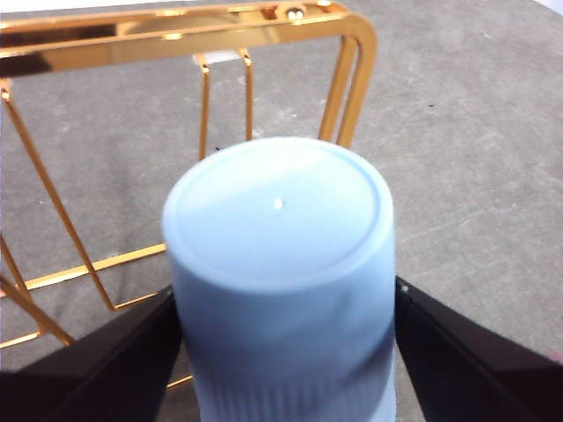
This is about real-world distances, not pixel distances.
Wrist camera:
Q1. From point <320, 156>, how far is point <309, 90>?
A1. 332 mm

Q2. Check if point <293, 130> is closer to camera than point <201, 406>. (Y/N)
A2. N

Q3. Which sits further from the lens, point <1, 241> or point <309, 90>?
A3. Point <309, 90>

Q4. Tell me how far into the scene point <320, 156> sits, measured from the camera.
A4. 107 mm

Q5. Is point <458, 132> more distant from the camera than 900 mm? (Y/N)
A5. N

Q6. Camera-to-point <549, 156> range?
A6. 390 mm

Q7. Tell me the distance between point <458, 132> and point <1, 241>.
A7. 385 mm

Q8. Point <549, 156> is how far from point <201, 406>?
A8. 409 mm

